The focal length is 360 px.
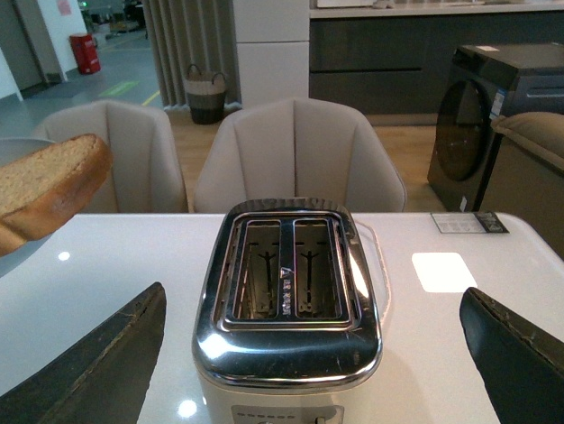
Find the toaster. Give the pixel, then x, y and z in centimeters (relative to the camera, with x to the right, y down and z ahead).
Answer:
(288, 312), at (0.6, 8.3, 29.5)

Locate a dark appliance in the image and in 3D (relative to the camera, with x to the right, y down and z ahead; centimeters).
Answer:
(499, 113), at (97.4, -44.2, 159.5)

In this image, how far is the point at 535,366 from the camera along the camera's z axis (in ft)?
0.240

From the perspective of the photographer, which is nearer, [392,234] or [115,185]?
[392,234]

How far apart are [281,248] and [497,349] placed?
287mm

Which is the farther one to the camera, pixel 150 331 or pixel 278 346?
pixel 278 346

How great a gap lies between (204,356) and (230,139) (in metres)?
0.675

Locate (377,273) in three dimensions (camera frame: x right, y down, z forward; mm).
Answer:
(163, 105, 609)

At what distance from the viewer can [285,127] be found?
2.990 ft

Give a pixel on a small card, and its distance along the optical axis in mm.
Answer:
(467, 222), 732 mm

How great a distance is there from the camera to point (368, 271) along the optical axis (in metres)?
0.339

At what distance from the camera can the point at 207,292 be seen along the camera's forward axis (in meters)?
0.318

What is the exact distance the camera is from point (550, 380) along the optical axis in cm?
7.0

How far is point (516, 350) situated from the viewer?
0.255 ft

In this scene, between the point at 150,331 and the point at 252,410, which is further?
the point at 252,410

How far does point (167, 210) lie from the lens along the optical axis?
0.913m

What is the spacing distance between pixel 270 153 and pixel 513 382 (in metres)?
0.855

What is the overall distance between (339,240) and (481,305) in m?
0.290

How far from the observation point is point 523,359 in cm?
7.6

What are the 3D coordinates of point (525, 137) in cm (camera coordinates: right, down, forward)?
(94.5, -28.8, 137.9)
